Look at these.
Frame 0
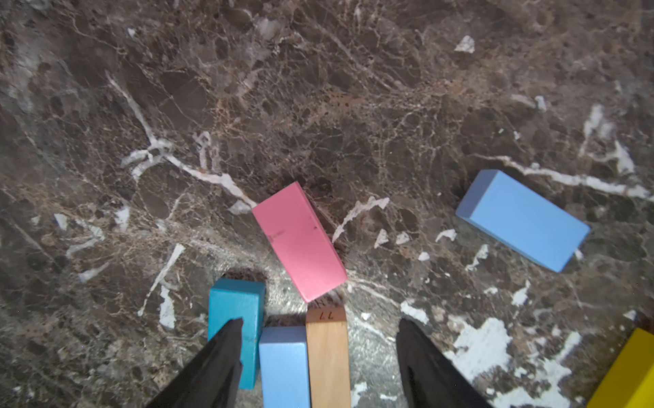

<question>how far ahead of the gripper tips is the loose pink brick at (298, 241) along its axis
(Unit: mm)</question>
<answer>43 millimeters.</answer>
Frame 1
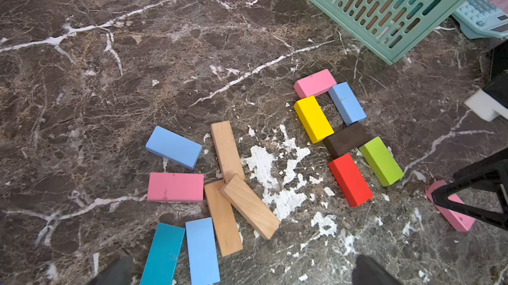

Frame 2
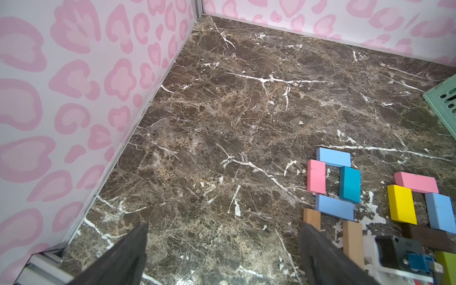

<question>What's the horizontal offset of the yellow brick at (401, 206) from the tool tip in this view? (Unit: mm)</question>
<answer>Right 327 millimeters.</answer>
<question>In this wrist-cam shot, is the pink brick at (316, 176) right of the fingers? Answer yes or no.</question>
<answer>Yes.</answer>
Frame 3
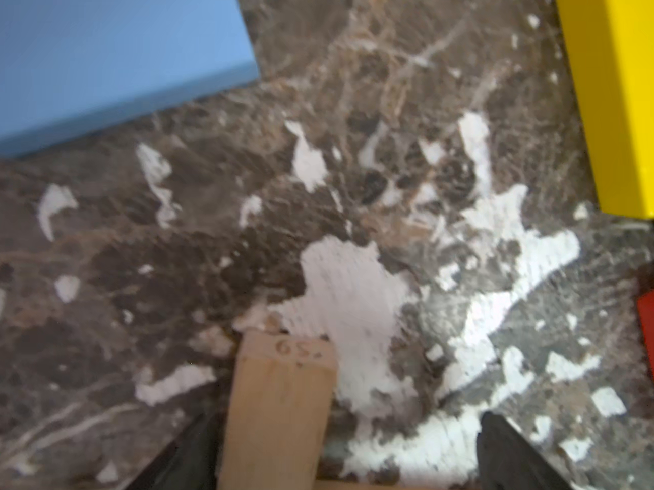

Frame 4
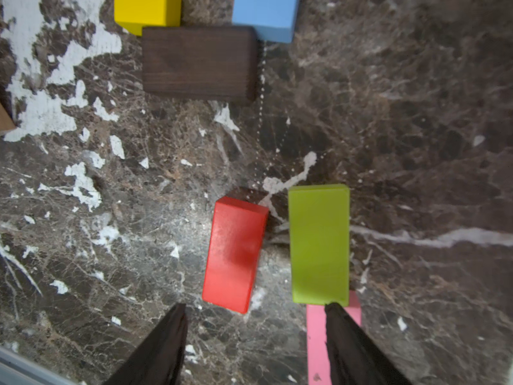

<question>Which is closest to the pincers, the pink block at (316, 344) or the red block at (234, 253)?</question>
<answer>The red block.</answer>
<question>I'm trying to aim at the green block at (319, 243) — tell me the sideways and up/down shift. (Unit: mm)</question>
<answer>Right 33 millimeters, then up 16 millimeters.</answer>
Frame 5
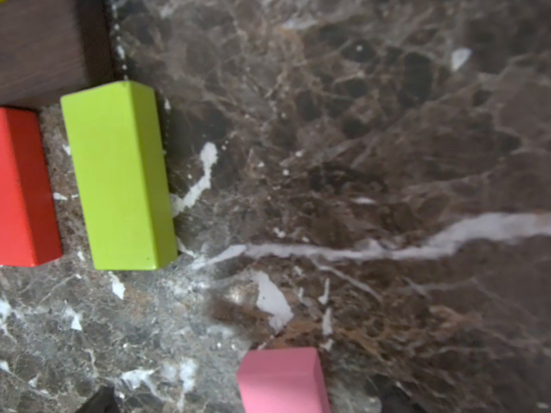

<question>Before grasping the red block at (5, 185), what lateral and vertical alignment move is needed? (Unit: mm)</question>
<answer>Left 100 millimeters, then up 51 millimeters.</answer>
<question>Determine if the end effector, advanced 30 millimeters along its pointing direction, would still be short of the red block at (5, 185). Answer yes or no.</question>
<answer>Yes.</answer>
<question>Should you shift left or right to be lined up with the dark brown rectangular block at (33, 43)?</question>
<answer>Left.</answer>
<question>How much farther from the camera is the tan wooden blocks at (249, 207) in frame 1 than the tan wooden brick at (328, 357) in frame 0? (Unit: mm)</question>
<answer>126 millimeters.</answer>
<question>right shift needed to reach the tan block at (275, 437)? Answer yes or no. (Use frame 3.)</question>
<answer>No.</answer>
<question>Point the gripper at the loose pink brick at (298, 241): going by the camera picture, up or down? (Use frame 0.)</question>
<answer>Up.</answer>
